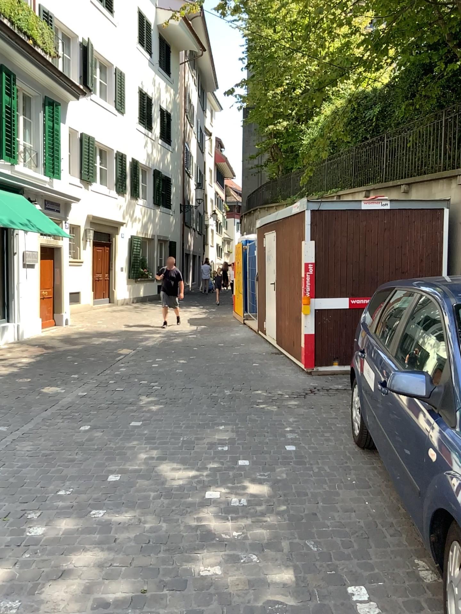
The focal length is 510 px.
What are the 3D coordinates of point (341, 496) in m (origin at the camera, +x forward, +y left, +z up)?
(3.48, -0.74, -1.30)

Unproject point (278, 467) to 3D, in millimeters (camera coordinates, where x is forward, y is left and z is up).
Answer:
(3982, -365, -1261)

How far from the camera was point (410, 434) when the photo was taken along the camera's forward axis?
2.48m

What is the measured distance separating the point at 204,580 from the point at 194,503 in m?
0.87

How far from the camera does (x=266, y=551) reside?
2811 mm

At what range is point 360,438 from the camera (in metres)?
4.35

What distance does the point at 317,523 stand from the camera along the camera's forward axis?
3121 millimetres

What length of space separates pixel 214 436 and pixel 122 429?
35.3 inches

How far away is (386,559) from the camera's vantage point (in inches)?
107

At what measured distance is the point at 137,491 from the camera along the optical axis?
3.59m

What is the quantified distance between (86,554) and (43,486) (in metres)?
1.05

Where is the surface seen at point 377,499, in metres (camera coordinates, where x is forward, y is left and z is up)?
(3.43, -0.97, -1.29)

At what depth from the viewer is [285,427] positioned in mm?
4895

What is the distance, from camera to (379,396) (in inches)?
124

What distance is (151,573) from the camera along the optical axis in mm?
2607
